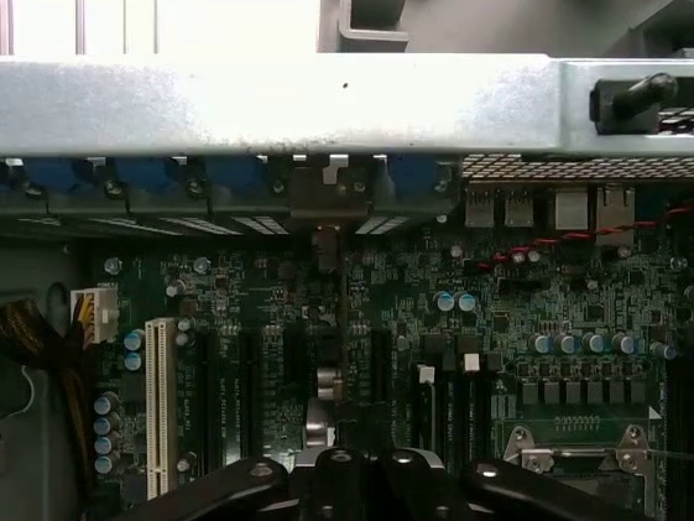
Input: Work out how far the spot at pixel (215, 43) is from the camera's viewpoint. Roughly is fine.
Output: about 25 centimetres
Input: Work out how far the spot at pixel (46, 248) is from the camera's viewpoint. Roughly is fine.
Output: about 20 centimetres
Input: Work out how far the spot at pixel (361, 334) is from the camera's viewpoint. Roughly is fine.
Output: about 23 centimetres
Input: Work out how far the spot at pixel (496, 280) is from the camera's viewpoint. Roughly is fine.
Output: about 23 centimetres
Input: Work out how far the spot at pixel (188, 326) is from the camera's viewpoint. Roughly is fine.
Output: about 22 centimetres
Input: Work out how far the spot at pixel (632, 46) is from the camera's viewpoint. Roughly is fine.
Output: about 25 centimetres
